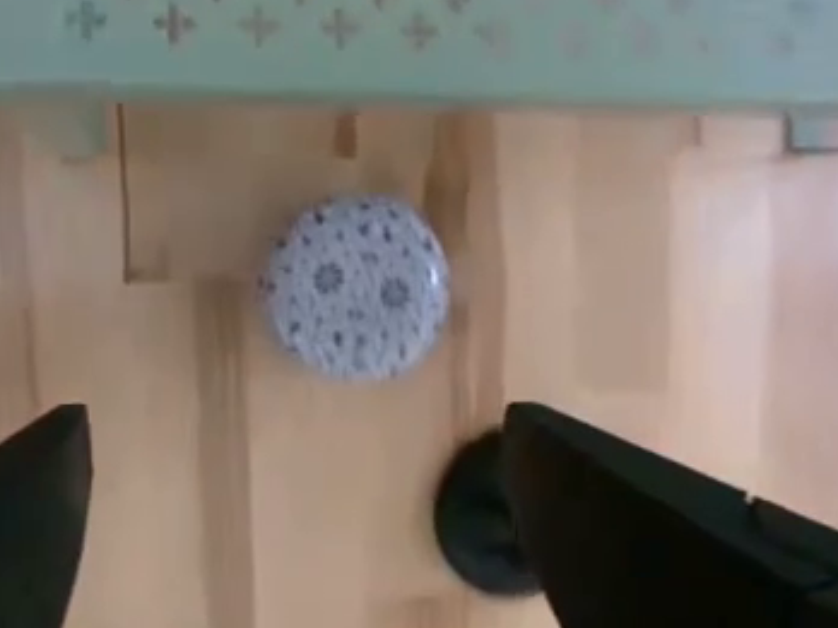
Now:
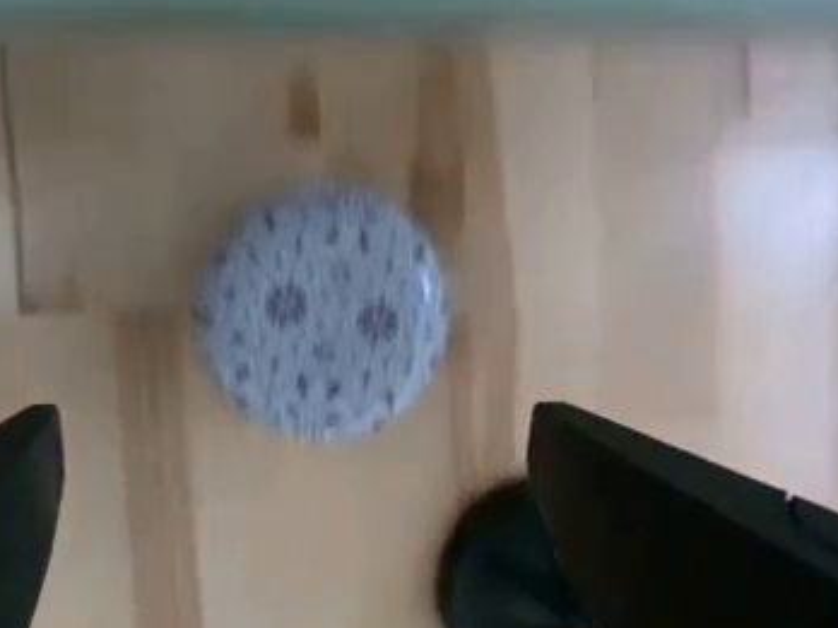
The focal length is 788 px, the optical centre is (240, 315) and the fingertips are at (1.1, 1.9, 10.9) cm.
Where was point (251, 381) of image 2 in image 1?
[301, 333]
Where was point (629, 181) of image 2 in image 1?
[601, 197]
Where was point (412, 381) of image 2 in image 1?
[420, 340]
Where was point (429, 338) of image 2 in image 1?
[434, 308]
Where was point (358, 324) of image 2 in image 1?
[381, 295]
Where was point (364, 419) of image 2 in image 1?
[383, 367]
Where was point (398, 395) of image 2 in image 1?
[409, 350]
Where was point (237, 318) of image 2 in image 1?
[292, 286]
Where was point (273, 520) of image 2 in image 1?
[309, 446]
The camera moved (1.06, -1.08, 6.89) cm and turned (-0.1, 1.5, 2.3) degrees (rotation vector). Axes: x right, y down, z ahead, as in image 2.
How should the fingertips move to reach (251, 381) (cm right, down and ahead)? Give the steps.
In image 1: (301, 333)
Lens distortion: small
Without the rotation = (301, 333) rotated by (0.1, -1.5, -2.3) degrees = (281, 330)
Disparity in y = 330 - 381 = -51 px
Pixels from centre = 330 - 315 = 15 px
Depth = (focal length × move down - pixels from centre × move ahead) / disparity = (788 × (-1.08) - 15 × 6.89) / (-51) = (-851.04 - 103.35) / (-51) = -954.39 / (-51) = 18.7 cm
Right of the camera = (x - centre x) × depth / focal length = (251 - 240) × 18.7 / 788 = 0.3 cm
Down from the camera = (y - centre y) × depth / focal length = (381 - 315) × 18.7 / 788 = 1.6 cm
From the fingertips = (right, down, depth) - fingertips = (0.3, 1.6, 18.7) - (1.1, 1.9, 10.9) = (-0.8, -0.3, 7.8) cm
Between the fingers? no
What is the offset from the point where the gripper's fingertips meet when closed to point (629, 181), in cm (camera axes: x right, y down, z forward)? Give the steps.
In image 1: (601, 197)
Lens distortion: small
Without the rotation = (601, 197) rotated by (0.1, -1.5, -2.3) degrees = (571, 183)
Disparity in x = 571 - 629 = -58 px
Pixels from centre = 571 - 240 = 331 px
Depth = (focal length × move right - pixels from centre × move ahead) / disparity = (788 × 1.06 - 331 × 6.89) / (-58) = (835.28 - 2280.59) / (-58) = -1445.31 / (-58) = 24.9 cm
Right of the camera ≈ 12.4 cm
Down from the camera ≈ -4.3 cm
From the fingertips = (right, down, depth) - fingertips = (12.4, -4.3, 24.9) - (1.1, 1.9, 10.9) = (11.3, -6.2, 14.0) cm
Between the fingers? no
